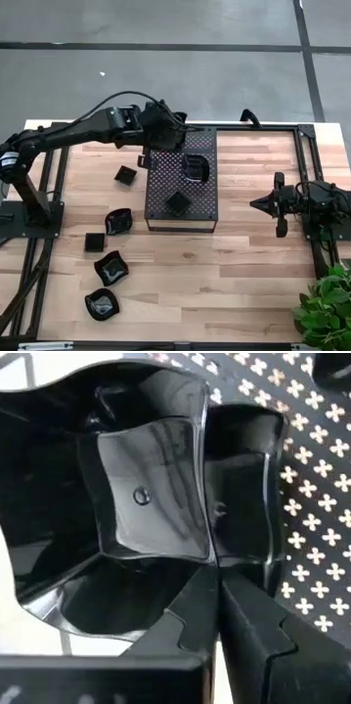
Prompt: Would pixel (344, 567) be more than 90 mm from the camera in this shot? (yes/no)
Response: Yes

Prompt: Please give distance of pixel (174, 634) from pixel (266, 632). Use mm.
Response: 18

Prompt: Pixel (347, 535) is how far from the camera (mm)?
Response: 159

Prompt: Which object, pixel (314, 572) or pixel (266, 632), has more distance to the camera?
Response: pixel (314, 572)

